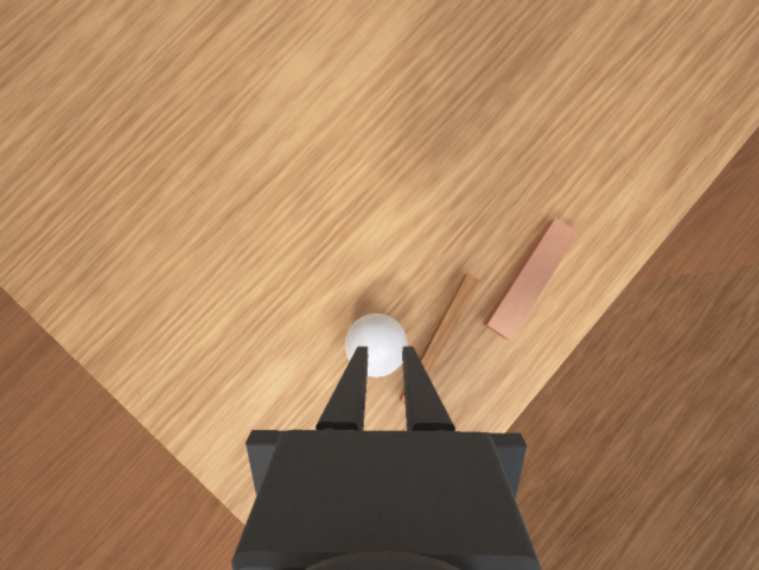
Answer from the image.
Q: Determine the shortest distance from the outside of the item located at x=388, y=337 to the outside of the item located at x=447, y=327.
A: ~20mm
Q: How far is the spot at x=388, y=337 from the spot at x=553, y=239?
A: ~194mm
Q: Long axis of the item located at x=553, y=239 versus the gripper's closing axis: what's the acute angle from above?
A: ~56°
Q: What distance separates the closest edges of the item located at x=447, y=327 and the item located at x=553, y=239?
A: ~26mm
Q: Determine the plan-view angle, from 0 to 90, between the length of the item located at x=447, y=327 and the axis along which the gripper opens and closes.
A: ~62°
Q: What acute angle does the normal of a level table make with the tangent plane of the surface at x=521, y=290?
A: ~90°
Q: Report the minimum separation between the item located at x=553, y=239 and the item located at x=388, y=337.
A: ~81mm
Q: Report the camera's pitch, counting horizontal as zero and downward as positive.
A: ~85°
